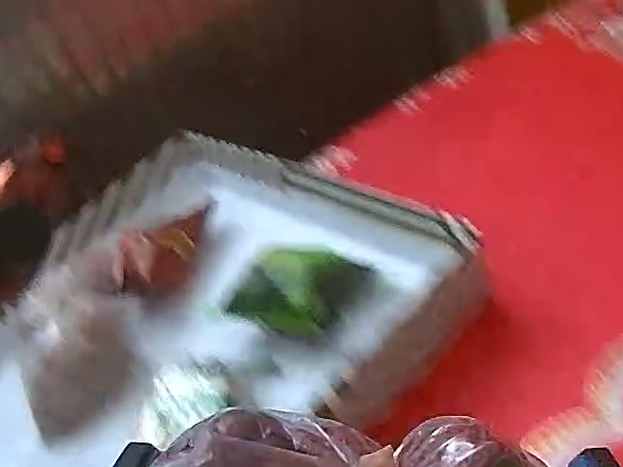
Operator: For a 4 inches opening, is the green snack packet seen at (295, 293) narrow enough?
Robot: Yes.
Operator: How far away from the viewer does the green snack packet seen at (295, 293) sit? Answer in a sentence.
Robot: It's 10.4 inches away.
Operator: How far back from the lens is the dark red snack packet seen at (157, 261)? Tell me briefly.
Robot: Close to 12.4 inches.
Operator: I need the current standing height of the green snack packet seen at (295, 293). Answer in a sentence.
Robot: It stands 1.3 inches high.
